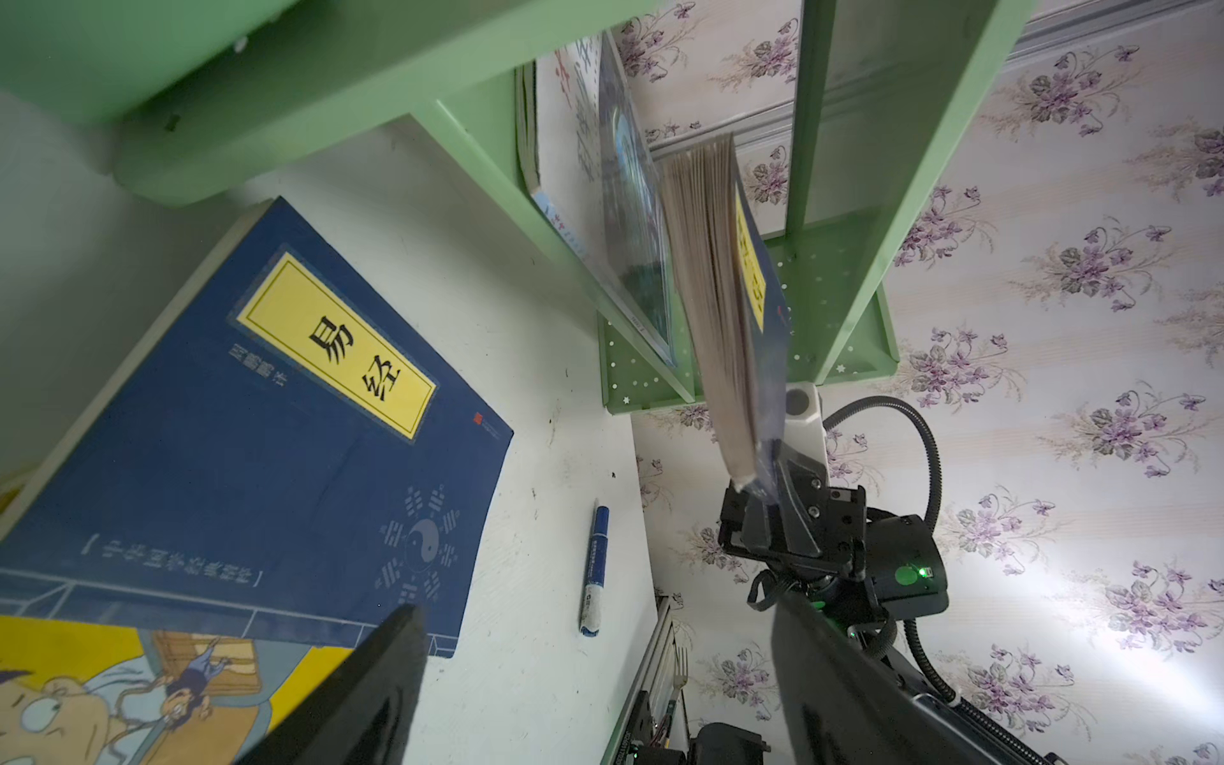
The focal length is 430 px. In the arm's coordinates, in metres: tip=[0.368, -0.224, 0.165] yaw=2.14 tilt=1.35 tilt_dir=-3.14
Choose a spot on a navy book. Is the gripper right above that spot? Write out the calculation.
Navy book: pixel (261, 495)
Where the gripper would land: (218, 631)
Error right in the image: about -0.004 m
Error up in the image: about 0.039 m
Image right, in the arm's axes = (cos(yaw), sin(yaw)) = (cos(2.14), sin(2.14)) = (-0.539, 0.842)
Image up, in the arm's axes = (-sin(yaw), cos(yaw)) = (-0.842, -0.539)
Move = error right * image right + error up * image up = -0.004 * (-0.539, 0.842) + 0.039 * (-0.842, -0.539) = (-0.031, -0.024) m
Goal = tip + move = (0.368, -0.224) + (-0.031, -0.024) = (0.337, -0.248) m
Length of the move = sqrt((-0.031)^2 + (-0.024)^2) = 0.039 m
Lined up (within 0.02 m)? 0.039 >= 0.02, so no
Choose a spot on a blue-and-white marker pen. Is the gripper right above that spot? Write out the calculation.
Blue-and-white marker pen: pixel (597, 556)
Where the gripper would land: (218, 631)
Error right in the image: about 0.365 m
Error up in the image: about 0.067 m
Image right, in the arm's axes = (cos(yaw), sin(yaw)) = (cos(2.14), sin(2.14)) = (-0.539, 0.842)
Image up, in the arm's axes = (-sin(yaw), cos(yaw)) = (-0.842, -0.539)
Move = error right * image right + error up * image up = 0.365 * (-0.539, 0.842) + 0.067 * (-0.842, -0.539) = (-0.253, 0.271) m
Goal = tip + move = (0.368, -0.224) + (-0.253, 0.271) = (0.115, 0.047) m
Length of the move = sqrt((-0.253)^2 + 0.271^2) = 0.371 m
Lined up (within 0.02 m)? 0.371 >= 0.02, so no
